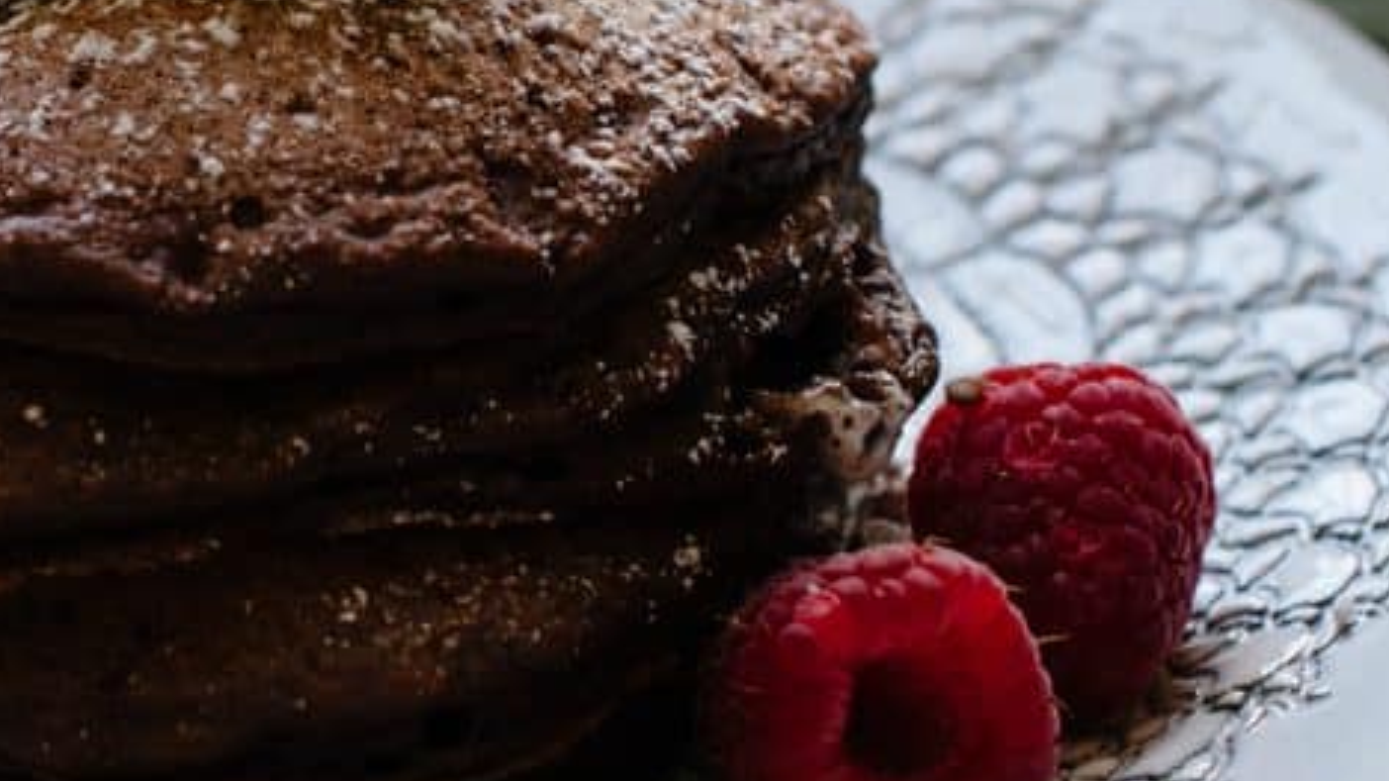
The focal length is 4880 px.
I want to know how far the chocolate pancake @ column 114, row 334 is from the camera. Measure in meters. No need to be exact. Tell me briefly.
The camera is separated from the chocolate pancake @ column 114, row 334 by 0.31 m.
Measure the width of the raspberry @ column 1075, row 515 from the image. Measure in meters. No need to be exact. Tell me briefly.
Width-wise, the raspberry @ column 1075, row 515 comes in at 0.02 m.
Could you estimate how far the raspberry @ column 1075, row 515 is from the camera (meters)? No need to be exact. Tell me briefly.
Measured from the camera, the raspberry @ column 1075, row 515 is 0.33 m away.
